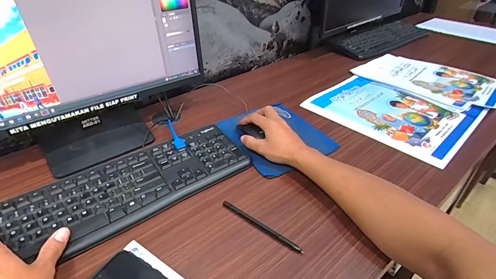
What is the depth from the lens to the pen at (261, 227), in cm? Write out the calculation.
Opposite edges: (223, 202), (304, 253)
Real size parallel to the image plane: about 13.8 cm
Size in pixels = sqrt((304 - 223)^2 + (253 - 202)^2) = 96 px
Focal length: about 280 px
Depth = focal length * real size / size in pixels = 280 * 13.8 / 96 = 40.2 cm
